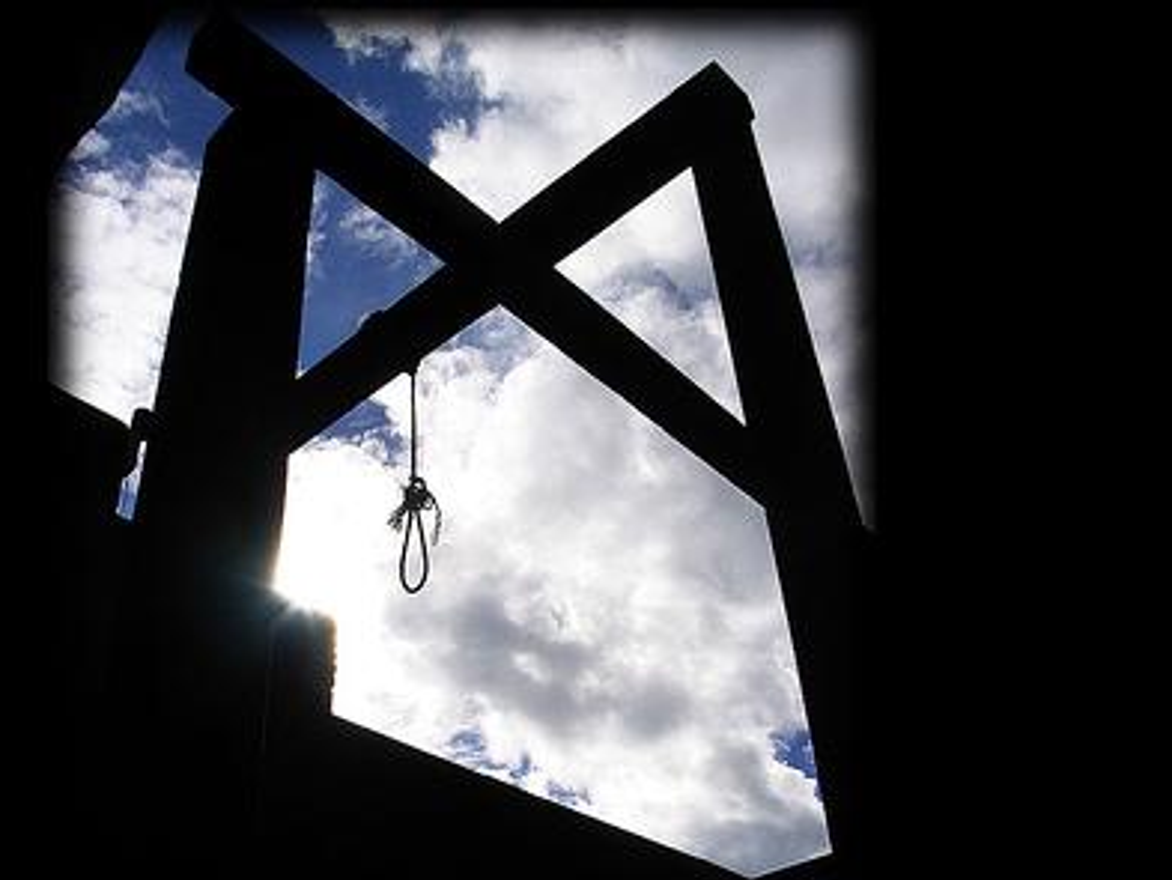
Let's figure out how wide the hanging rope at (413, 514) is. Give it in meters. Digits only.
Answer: 0.21
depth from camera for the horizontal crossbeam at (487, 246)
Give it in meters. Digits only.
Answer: 3.30
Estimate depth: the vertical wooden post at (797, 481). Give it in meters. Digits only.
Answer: 3.21
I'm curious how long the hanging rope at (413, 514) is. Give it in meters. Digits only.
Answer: 0.97
